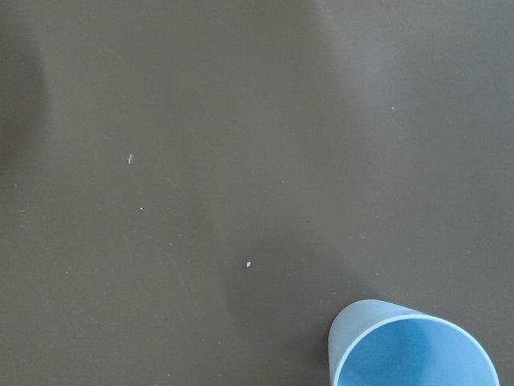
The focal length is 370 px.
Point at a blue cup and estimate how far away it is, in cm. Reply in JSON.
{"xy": [384, 343], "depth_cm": 23.9}
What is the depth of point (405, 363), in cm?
23.0
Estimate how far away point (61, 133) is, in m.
0.260
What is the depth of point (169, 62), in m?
0.261
